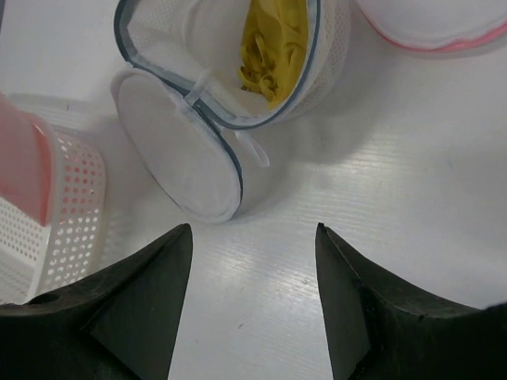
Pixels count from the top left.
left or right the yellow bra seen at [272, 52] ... right
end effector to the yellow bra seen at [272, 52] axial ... 22.4 cm
